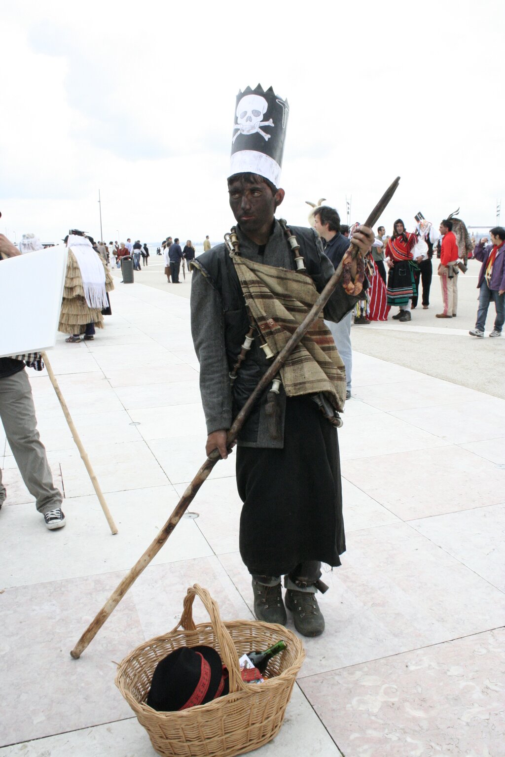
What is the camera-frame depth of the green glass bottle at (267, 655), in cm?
229.9
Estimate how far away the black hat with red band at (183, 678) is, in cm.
202.9
